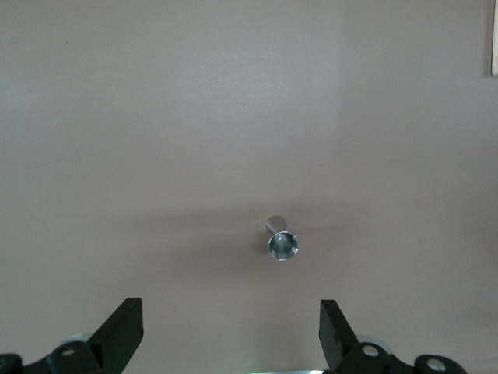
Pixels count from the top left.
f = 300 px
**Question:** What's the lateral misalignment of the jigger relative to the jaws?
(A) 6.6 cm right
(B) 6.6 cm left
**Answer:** (A) 6.6 cm right

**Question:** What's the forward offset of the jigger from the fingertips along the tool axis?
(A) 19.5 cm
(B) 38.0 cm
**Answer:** (B) 38.0 cm

